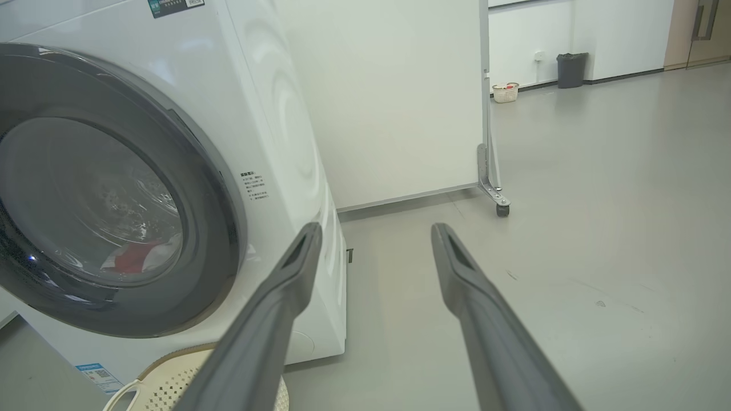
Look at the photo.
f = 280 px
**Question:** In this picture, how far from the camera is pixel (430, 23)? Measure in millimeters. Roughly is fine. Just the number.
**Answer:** 821

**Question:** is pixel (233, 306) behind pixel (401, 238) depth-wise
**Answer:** nope

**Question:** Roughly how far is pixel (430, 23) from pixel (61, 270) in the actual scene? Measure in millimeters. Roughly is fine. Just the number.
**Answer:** 1057

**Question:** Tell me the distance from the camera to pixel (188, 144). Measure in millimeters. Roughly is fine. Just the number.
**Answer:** 367

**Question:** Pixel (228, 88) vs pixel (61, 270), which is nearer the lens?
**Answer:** pixel (228, 88)

